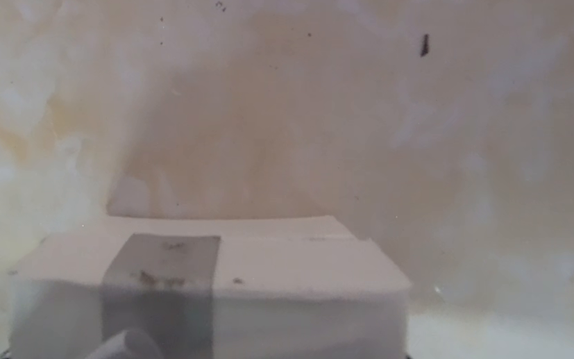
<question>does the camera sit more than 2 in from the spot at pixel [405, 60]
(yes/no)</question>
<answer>Yes.</answer>
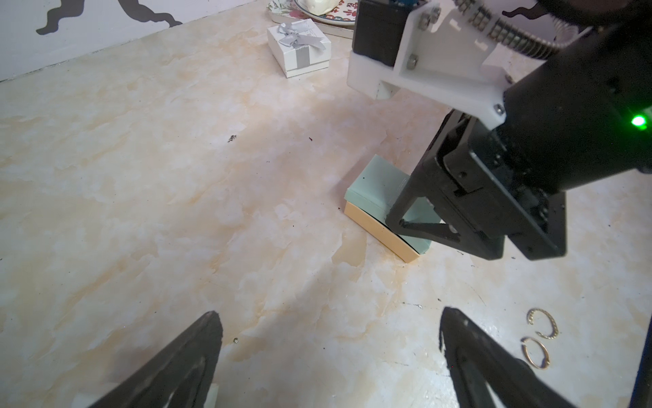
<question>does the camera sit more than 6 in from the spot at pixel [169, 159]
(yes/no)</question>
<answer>Yes.</answer>
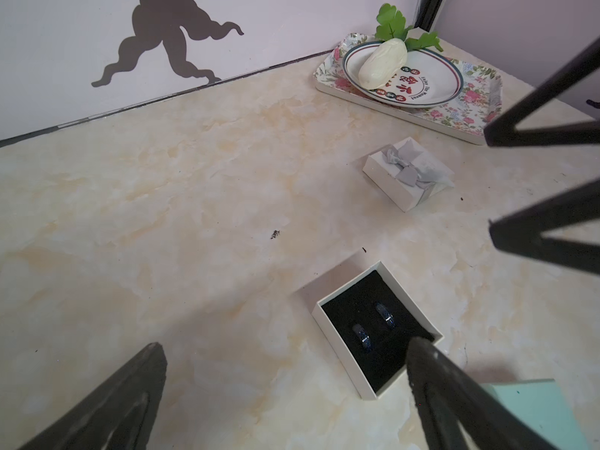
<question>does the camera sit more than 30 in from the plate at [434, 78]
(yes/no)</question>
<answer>No.</answer>
